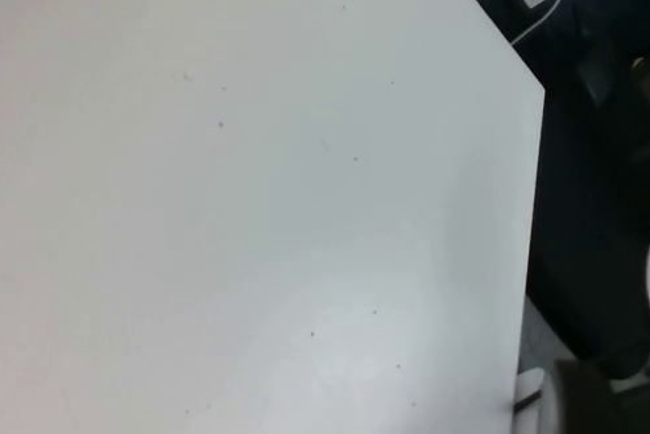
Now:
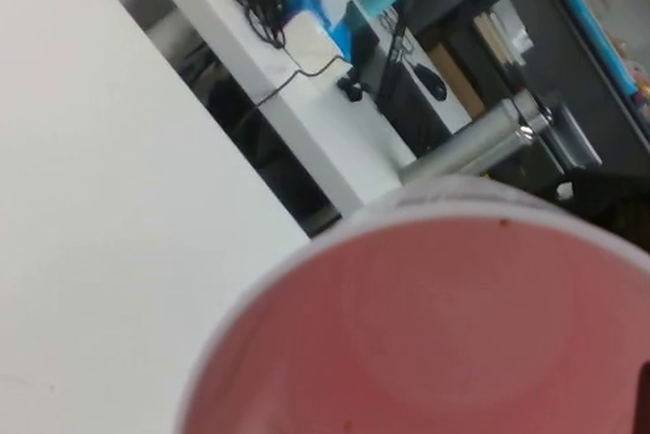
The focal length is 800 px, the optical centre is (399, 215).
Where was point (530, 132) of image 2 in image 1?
out of view
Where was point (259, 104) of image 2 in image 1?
out of view
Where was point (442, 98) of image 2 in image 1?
out of view
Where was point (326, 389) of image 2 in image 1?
out of view
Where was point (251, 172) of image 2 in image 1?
out of view
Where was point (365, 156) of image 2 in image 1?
out of view
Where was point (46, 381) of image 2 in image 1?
out of view
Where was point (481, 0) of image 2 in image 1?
out of view
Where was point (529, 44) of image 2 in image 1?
out of view
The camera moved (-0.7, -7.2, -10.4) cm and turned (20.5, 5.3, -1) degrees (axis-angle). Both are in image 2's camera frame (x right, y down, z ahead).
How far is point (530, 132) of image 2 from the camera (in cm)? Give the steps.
Same point in image 1: out of view, so can't triangulate
Estimated depth ≈ 115.6 cm
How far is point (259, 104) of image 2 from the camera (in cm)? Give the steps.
Same point in image 1: out of view, so can't triangulate
Estimated depth ≈ 99.6 cm
